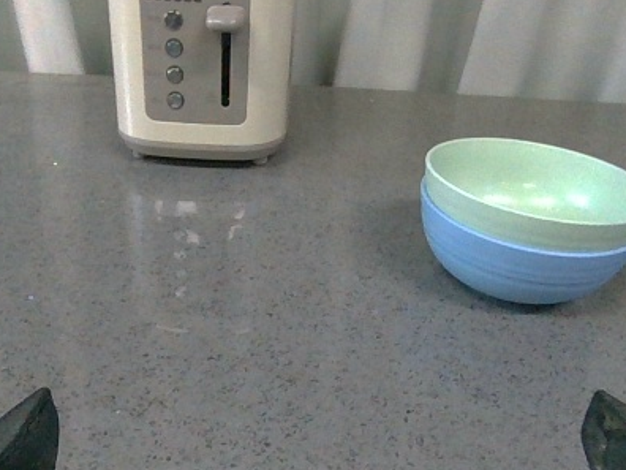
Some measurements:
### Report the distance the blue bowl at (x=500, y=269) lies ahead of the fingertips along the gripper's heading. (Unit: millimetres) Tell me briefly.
About 231 mm.

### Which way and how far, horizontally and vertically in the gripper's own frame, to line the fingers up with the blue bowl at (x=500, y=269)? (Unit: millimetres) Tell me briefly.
Shift 129 mm right and 102 mm down.

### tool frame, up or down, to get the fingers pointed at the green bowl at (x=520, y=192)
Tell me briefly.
Move the gripper down.

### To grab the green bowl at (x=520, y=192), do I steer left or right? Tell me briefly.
For the green bowl at (x=520, y=192), it's right.

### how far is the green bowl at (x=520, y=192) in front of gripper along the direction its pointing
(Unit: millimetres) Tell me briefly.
It's 337 mm.

